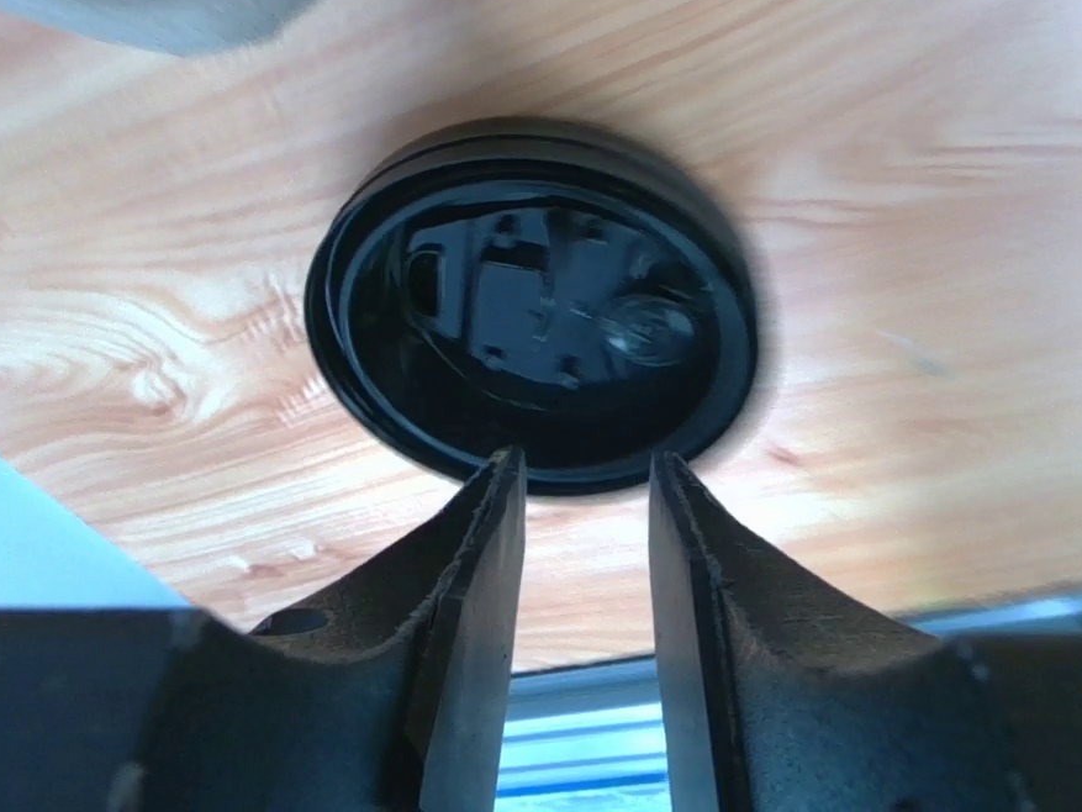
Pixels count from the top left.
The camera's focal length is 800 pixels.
Q1. Determine whether the black plastic lid is narrower than 5.2 centimetres.
A1. No.

